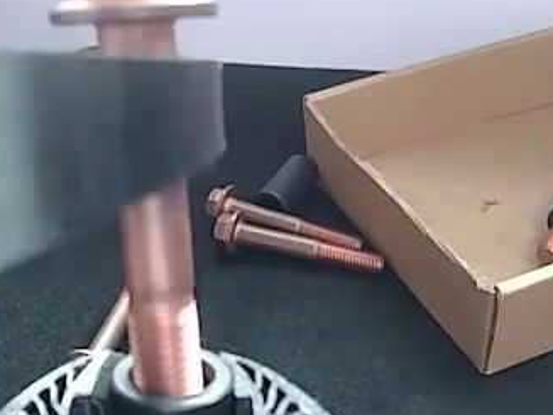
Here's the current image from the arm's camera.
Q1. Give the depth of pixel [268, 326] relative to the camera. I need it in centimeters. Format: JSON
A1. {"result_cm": 31.3}

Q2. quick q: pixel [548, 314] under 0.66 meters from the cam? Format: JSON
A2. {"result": true}

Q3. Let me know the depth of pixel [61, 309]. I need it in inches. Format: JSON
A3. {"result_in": 12.8}

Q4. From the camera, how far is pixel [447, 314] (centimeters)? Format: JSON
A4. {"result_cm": 29.1}

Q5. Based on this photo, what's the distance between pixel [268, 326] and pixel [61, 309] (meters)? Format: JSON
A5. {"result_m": 0.090}

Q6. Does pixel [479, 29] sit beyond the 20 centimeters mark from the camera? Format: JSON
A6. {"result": true}

